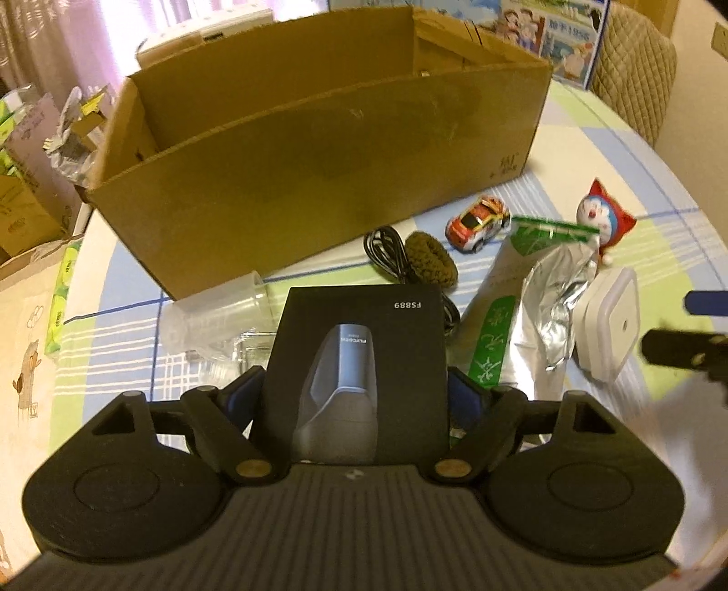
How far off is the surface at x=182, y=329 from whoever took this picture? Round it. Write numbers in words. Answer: Twenty-one centimetres.
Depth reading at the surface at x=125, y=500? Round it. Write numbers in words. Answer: Four centimetres.
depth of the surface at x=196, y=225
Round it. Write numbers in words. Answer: Eighteen centimetres.
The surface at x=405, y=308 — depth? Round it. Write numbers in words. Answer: Fifteen centimetres.
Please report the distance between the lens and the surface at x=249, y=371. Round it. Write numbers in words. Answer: Thirteen centimetres.
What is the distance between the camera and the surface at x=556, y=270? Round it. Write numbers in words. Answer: Nineteen centimetres.
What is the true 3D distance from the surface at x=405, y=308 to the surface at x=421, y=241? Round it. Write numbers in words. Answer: Nine centimetres.
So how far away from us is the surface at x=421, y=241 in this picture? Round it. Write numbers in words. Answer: Twenty-three centimetres.
